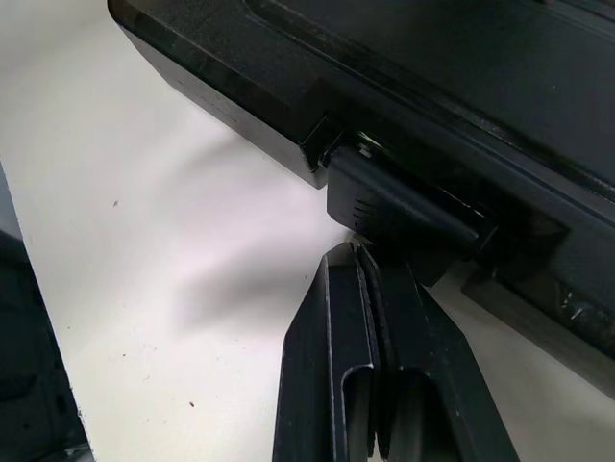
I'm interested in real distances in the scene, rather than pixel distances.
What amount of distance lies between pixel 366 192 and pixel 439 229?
0.015 meters

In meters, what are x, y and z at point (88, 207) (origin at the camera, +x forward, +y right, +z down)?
(0.125, -0.072, -0.008)

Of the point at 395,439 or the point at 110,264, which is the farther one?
the point at 110,264

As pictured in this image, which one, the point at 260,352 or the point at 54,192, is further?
the point at 54,192

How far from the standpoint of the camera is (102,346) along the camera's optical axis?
0.369 ft

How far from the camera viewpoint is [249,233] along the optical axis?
11.2 cm

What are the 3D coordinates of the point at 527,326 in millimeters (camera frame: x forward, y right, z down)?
(75, 45, 19)

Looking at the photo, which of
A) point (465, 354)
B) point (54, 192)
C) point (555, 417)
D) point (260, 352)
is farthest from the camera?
point (54, 192)

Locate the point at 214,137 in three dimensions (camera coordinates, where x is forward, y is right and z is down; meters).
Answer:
(0.121, -0.028, -0.030)

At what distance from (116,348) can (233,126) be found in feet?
0.243

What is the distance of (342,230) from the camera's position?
4.21 inches

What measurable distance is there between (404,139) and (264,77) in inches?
1.19

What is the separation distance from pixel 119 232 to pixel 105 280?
1.6cm

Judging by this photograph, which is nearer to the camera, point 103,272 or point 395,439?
point 395,439

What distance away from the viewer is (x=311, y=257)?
107mm

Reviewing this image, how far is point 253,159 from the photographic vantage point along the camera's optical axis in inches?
4.60

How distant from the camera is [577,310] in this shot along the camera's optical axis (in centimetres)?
6.2

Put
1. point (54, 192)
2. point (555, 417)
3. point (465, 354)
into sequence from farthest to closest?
point (54, 192), point (555, 417), point (465, 354)

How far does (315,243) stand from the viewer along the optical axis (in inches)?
4.24

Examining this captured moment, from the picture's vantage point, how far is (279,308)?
0.106 meters

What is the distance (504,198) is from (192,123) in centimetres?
9.7

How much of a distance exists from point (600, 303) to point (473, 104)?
39mm

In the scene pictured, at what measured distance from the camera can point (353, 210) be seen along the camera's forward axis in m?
0.085
